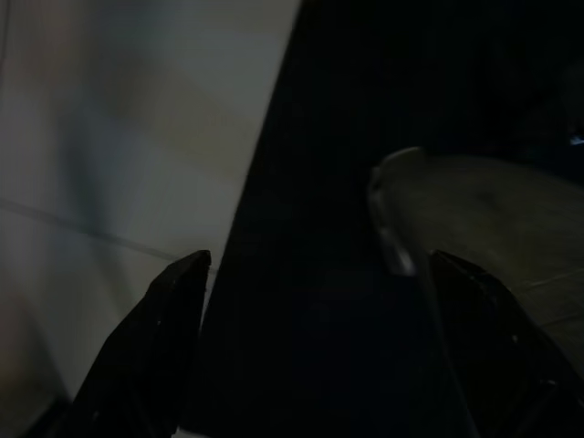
Camera-to-point (33, 312) range? Roughly is fine.
about 32 inches
From the camera, how far is point (44, 342)? Roughly is fine.
about 33 inches
Depth to point (137, 325), please. Roughly is fine.
about 3 inches
What distance is point (168, 271) from the camera at? Roughly is fine.
about 3 inches
please estimate depth for point (24, 368)
Roughly is fine.
about 33 inches
